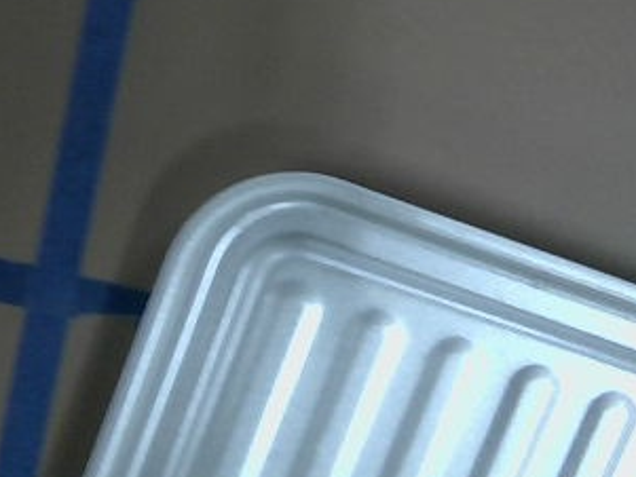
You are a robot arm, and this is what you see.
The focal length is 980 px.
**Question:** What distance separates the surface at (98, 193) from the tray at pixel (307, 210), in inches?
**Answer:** Around 1.8 in, point to point.

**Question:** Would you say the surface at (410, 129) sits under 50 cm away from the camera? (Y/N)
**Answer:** Y

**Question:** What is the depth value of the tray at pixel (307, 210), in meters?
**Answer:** About 0.216 m.

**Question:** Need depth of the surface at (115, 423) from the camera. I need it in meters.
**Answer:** About 0.219 m from the camera.

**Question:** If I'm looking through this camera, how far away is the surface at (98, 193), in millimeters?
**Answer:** It's roughly 217 mm from the lens.

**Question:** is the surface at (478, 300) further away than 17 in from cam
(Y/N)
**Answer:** N

